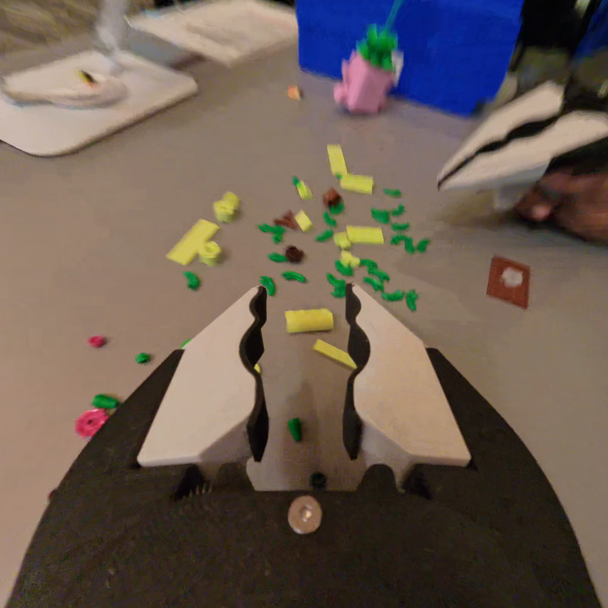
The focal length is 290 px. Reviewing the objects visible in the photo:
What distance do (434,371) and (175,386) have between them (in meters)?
0.075

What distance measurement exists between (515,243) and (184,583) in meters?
0.332

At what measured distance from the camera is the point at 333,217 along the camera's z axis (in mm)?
272

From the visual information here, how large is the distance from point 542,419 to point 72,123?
493 millimetres

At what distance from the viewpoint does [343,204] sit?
28.5cm

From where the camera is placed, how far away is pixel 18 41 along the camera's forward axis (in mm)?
1993

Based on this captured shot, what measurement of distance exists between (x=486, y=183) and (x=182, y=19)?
627 millimetres

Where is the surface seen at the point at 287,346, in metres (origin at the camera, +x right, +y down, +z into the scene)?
(-0.011, 0.030, 0.194)

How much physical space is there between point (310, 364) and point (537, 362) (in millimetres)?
163

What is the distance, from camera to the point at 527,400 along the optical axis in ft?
0.603

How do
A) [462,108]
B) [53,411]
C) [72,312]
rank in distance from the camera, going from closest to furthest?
1. [53,411]
2. [72,312]
3. [462,108]

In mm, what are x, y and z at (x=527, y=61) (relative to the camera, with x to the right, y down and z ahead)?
(1911, -2070, 2533)

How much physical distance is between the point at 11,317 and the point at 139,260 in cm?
8.4

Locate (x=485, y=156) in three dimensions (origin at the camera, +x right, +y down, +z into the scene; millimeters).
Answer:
(124, -100, 200)

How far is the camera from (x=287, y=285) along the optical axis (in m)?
0.223

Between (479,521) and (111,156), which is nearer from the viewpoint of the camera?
(479,521)

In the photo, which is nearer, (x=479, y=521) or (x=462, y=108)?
(x=479, y=521)

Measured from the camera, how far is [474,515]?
5.1 centimetres

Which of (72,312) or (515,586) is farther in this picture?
(72,312)

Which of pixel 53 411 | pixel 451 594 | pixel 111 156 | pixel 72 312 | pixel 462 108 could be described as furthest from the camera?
pixel 462 108

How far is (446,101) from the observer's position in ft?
1.346

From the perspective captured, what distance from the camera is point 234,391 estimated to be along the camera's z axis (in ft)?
0.255

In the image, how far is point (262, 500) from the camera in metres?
0.050
